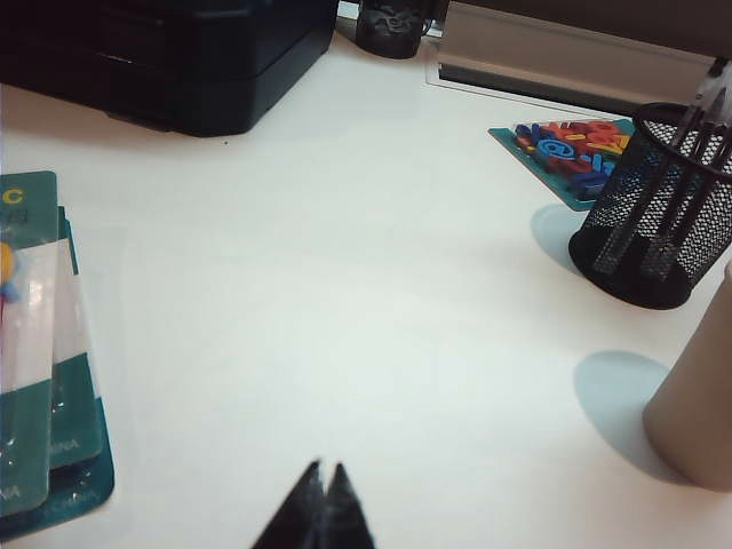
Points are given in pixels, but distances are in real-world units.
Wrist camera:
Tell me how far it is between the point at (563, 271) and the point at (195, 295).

23.0 cm

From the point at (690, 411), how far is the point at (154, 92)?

37.4 cm

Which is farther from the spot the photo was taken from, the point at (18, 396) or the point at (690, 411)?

The point at (690, 411)

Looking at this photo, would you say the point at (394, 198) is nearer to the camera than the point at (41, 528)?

Nope

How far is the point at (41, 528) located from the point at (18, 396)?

4.7 cm

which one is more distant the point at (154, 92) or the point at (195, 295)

The point at (154, 92)

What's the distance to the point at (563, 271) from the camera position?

34.4 cm

